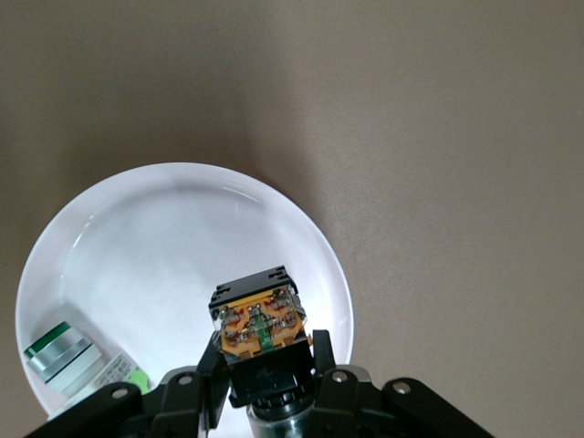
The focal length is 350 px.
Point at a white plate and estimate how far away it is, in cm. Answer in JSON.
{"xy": [129, 265], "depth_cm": 20.5}
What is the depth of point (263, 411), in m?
0.138
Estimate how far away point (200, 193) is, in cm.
19.9
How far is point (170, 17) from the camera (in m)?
0.192
